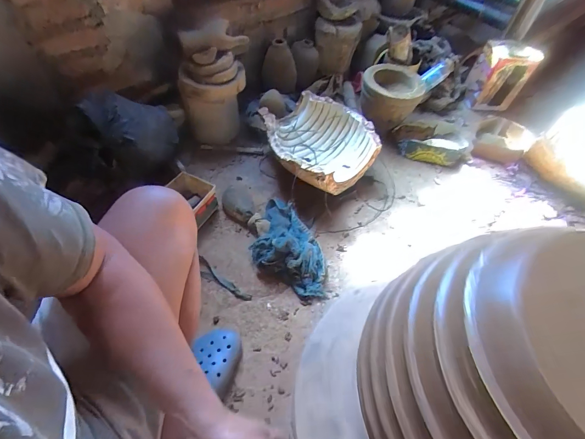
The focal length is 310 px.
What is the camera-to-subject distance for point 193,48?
948mm

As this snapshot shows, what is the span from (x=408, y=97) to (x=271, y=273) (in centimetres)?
74.7

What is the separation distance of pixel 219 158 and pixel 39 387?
919mm

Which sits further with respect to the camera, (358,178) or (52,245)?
(358,178)

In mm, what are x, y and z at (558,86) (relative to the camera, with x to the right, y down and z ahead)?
(1158, -577, 1355)

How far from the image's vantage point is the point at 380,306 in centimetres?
32.1

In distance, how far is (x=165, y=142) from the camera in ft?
2.74

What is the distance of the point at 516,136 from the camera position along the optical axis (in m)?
1.12

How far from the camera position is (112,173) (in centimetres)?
80.7

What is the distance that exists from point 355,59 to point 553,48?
2.638 feet

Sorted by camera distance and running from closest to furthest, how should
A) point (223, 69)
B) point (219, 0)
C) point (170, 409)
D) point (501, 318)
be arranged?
point (501, 318) → point (170, 409) → point (223, 69) → point (219, 0)

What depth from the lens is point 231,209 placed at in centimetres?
92.4

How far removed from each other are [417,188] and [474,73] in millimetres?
628

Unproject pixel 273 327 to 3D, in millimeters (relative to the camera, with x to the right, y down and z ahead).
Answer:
(-46, 266, 762)

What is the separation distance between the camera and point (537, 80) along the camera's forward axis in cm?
132.5

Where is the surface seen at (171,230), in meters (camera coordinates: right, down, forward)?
(-0.189, 0.018, 0.485)

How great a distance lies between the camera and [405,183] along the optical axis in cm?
102.7

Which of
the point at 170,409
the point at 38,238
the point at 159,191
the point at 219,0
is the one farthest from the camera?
the point at 219,0

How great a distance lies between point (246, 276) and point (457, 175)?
80.0cm

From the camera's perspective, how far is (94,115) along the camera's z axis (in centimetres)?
75.5

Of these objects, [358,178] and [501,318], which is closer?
[501,318]

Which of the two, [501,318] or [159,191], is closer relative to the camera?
[501,318]

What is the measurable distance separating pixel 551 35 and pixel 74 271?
1744mm
